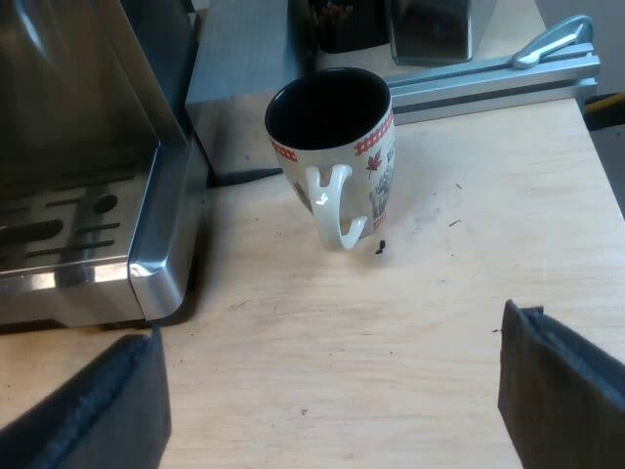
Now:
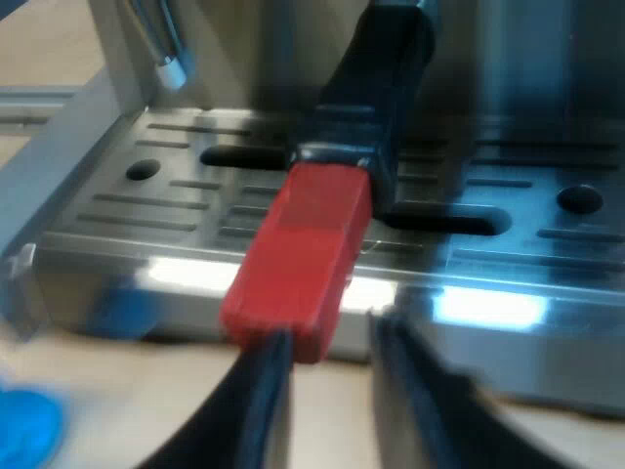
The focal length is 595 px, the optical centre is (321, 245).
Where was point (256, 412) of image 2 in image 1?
on the gripper
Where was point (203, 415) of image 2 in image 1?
on the gripper
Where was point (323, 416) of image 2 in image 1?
[9, 355]
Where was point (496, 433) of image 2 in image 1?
on the gripper
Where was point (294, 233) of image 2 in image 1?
out of view
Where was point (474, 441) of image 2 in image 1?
on the gripper
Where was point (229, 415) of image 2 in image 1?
on the gripper
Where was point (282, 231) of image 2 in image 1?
out of view
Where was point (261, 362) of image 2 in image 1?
on the gripper
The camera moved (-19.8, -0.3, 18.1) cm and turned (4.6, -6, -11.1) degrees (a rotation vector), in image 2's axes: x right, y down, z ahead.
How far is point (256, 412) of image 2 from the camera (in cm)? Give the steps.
In image 1: it moves with the camera, so can't triangulate
Estimated depth ~ 9.5 cm
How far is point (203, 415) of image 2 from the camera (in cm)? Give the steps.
In image 1: it moves with the camera, so can't triangulate
Estimated depth ~ 9.2 cm
